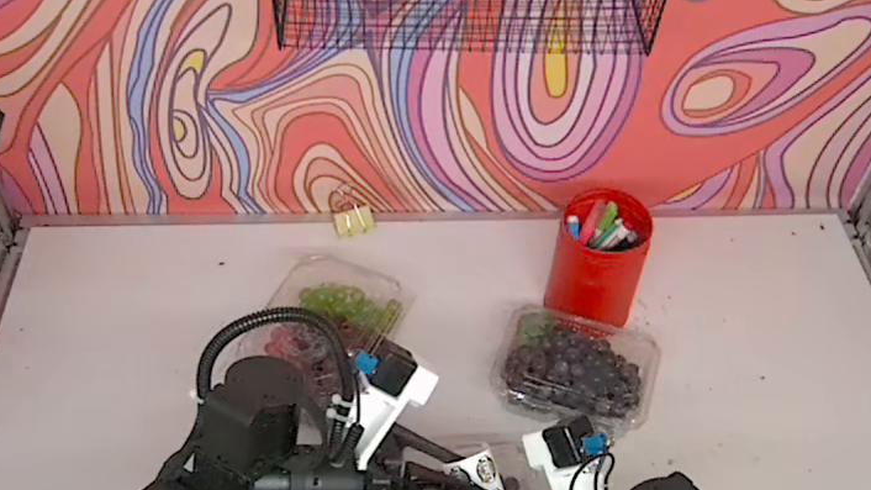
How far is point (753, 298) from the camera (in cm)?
114.7
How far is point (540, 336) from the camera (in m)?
1.054
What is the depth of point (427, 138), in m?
1.182
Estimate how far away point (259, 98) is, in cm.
111.9
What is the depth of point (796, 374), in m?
1.067
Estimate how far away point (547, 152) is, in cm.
119.2
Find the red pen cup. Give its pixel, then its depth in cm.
(601, 237), 106.9 cm
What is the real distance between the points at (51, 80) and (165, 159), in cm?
17.2
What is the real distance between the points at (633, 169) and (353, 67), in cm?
40.4
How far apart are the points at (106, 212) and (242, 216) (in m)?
0.188
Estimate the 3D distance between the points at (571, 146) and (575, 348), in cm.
30.9
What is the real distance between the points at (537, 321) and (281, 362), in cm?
46.7
